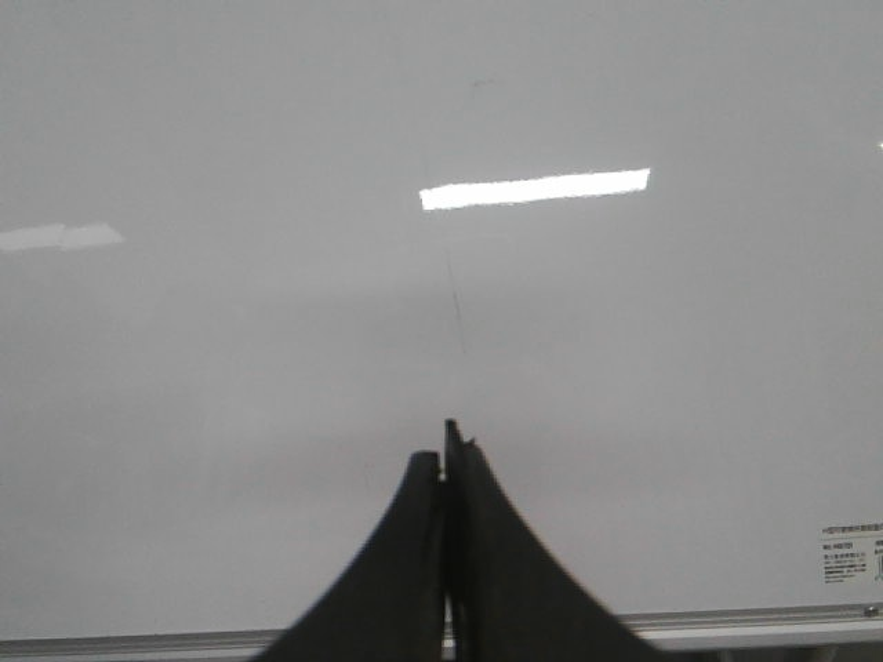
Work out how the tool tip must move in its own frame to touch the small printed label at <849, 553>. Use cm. right by 18.0 cm, then down by 13.7 cm, then forward by 15.3 cm
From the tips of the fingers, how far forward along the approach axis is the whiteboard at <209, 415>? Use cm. 18.2 cm
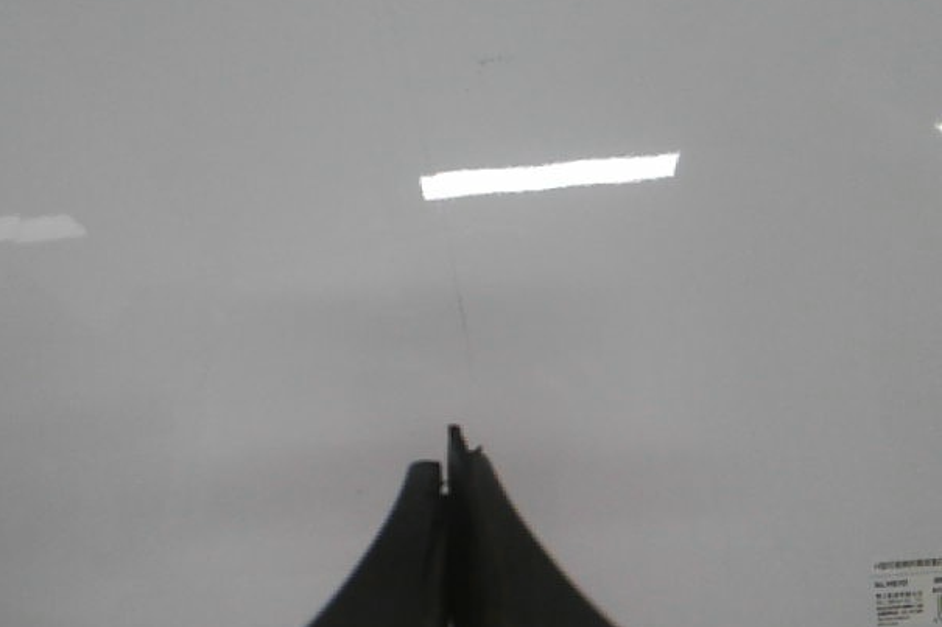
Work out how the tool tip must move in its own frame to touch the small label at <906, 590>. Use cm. right by 18.1 cm, then down by 14.1 cm, then forward by 15.0 cm
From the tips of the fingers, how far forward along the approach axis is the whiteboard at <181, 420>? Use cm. 18.2 cm
